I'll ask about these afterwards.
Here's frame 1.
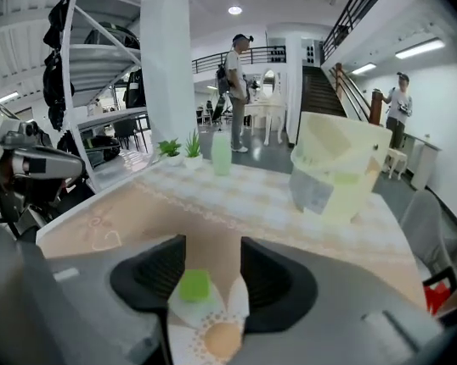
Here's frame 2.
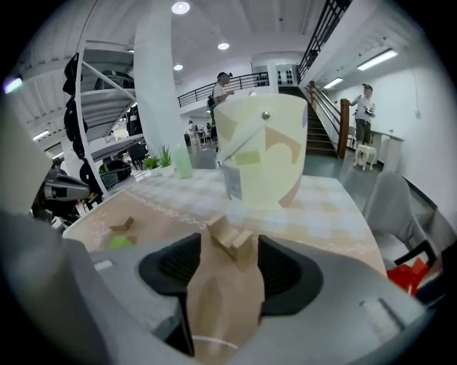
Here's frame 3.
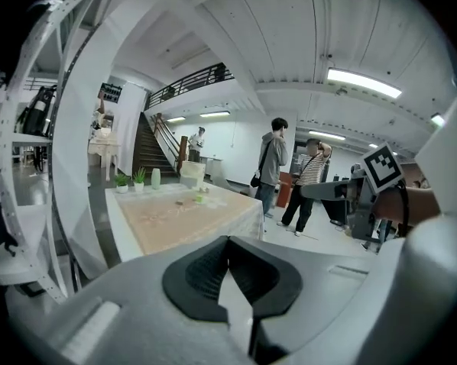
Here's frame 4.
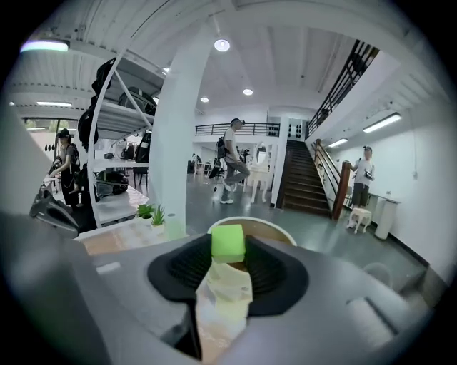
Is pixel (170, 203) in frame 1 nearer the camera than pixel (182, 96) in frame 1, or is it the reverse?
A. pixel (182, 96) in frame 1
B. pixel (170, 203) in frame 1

B. pixel (170, 203) in frame 1

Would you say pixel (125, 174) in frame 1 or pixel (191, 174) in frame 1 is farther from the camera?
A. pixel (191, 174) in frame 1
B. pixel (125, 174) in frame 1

B. pixel (125, 174) in frame 1

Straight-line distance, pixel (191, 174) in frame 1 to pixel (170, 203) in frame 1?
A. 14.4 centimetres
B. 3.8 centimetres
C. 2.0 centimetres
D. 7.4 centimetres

A. 14.4 centimetres

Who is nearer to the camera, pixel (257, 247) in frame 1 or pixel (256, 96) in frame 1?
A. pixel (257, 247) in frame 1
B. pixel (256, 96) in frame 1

A. pixel (257, 247) in frame 1

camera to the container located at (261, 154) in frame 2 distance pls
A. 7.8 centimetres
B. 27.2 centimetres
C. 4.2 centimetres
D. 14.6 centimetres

D. 14.6 centimetres

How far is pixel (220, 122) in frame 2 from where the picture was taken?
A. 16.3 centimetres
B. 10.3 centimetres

A. 16.3 centimetres

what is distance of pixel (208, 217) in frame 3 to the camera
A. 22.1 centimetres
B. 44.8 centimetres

B. 44.8 centimetres

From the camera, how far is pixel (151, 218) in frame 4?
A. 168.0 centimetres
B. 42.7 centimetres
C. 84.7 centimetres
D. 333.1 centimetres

B. 42.7 centimetres

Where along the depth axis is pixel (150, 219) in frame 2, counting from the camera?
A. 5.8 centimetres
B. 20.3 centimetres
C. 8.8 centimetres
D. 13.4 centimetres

B. 20.3 centimetres

